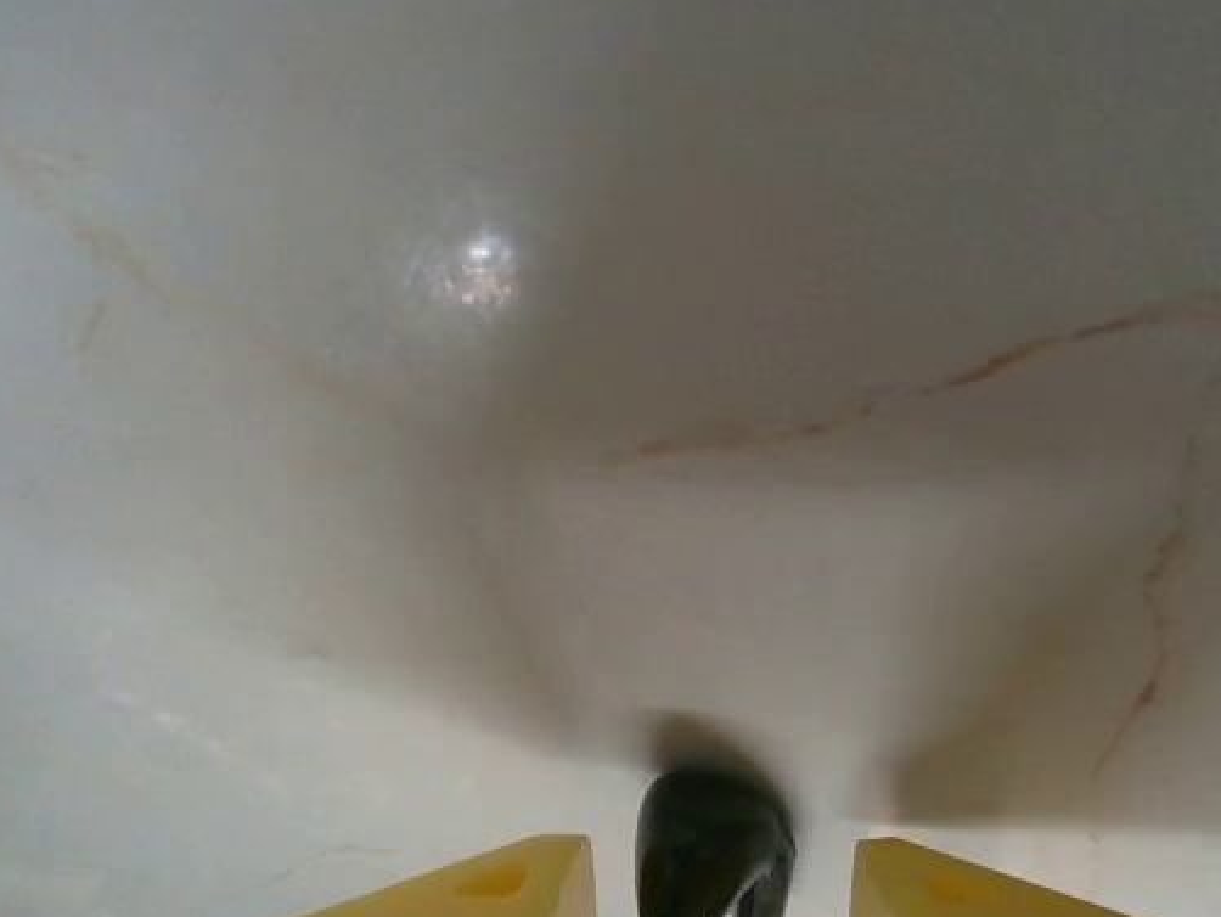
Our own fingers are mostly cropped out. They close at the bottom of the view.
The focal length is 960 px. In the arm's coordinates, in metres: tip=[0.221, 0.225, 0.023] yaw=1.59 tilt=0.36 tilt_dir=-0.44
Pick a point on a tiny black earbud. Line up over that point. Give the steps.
Tiny black earbud: at (696, 842)
Spot straight below the gripper: (723, 880)
Gap right in the picture ≈ -0.003 m
Gap up in the picture ≈ 0.007 m
Picture right, in the arm's axes = (cos(yaw), sin(yaw)) = (cos(1.59), sin(1.59)) = (-0.019, 1.000)
Picture up, in the arm's axes = (-sin(yaw), cos(yaw)) = (-1.000, -0.019)
Move = gap right × picture right + gap up × picture up = -0.003 × (-0.019, 1.000) + 0.007 × (-1.000, -0.019) = (-0.007, -0.003) m
Target = tip + move = (0.221, 0.225) + (-0.007, -0.003) = (0.214, 0.222) m
Length of the move = √((-0.007)² + (-0.003)²) = 0.008 m
Already lined up (within 0.02 m)? 0.008 < 0.02, so yes
